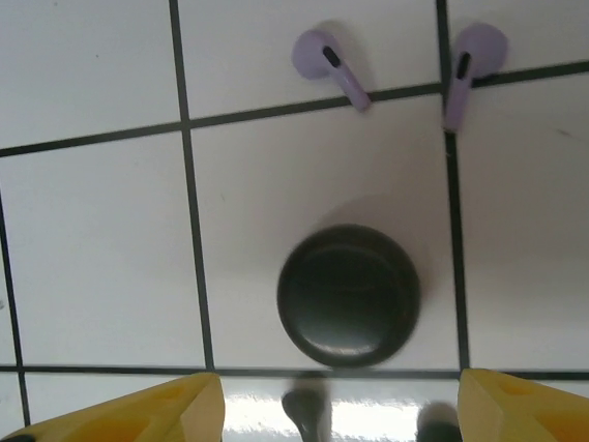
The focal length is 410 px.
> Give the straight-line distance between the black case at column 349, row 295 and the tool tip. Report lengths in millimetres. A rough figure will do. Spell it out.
forty-seven millimetres
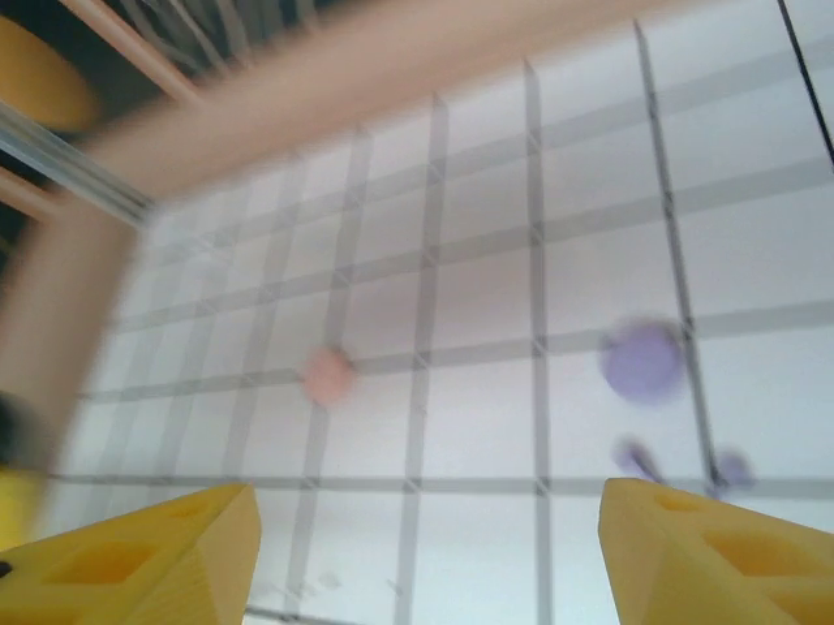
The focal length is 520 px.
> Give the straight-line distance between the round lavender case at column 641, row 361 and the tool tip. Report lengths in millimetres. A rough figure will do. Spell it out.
two hundred sixty-eight millimetres
